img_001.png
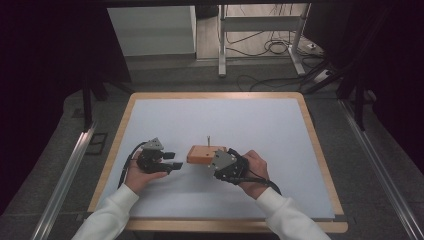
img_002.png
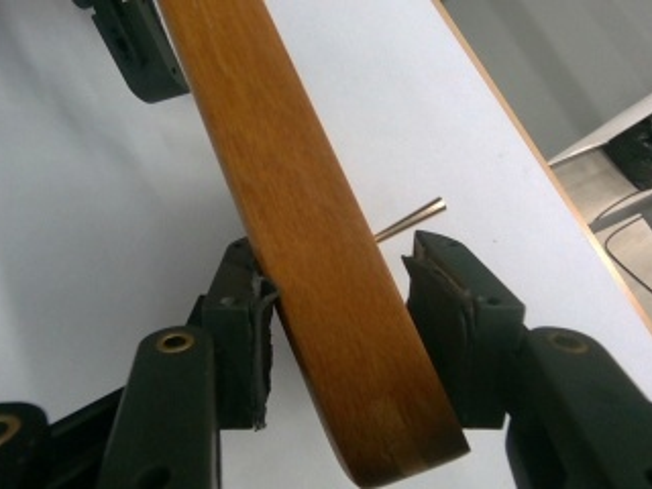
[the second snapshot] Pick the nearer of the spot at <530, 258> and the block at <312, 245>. The block at <312, 245>.
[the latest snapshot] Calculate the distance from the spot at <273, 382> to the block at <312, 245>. 0.132 m.
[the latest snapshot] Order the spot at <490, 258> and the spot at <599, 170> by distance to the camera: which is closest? The spot at <490, 258>.
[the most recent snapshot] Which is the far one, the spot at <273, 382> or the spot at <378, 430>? The spot at <273, 382>.
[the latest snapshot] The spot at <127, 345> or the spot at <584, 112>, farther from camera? The spot at <584, 112>.
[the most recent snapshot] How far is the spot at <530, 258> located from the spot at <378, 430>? 0.312 m.
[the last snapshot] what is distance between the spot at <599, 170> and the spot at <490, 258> 2.324 m.
